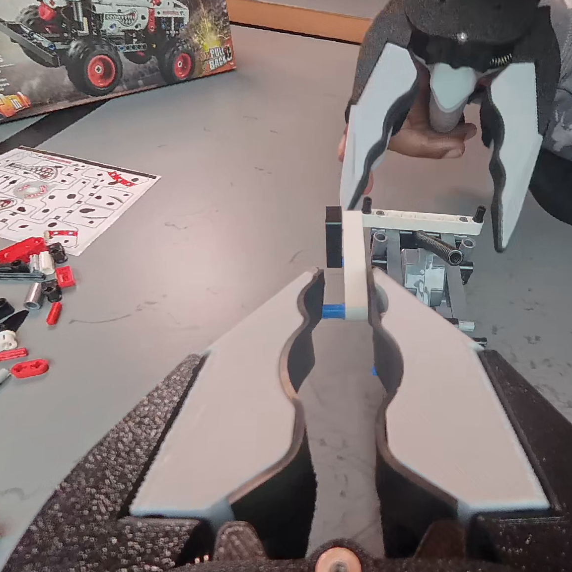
**Checking: how far is the sticker sheet seen at (44, 195) from my camera right now?
A: 210 mm B: 125 mm C: 353 mm**
C

**From the camera, how far is the chassis seen at (426, 257)?
A: 74 mm B: 123 mm C: 204 mm D: 340 mm**
C

**what depth is the table seen at (199, 128) at
A: 435 mm B: 683 mm C: 1070 mm**
A

**How far is it from the sticker sheet seen at (44, 195) over to the table seen at (199, 128)?
A: 244 mm B: 156 mm**
B

**i need the depth for the white beam seen at (354, 262)
A: 76 mm B: 146 mm**
B

**Order the white crossbeam seen at (421, 224) and the point at (531, 506) by distance to the camera: which is closest?
A: the white crossbeam seen at (421, 224) B: the point at (531, 506)**
B

